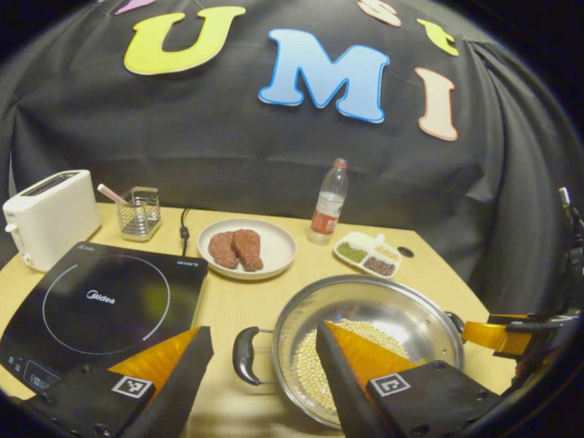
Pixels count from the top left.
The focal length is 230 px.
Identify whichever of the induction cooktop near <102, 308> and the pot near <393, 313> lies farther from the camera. the pot
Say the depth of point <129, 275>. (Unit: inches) 10.6 in
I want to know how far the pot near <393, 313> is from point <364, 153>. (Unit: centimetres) 49.5 cm
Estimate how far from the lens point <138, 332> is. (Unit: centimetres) 18.8 cm
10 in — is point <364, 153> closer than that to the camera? no
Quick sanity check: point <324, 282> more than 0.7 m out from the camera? no
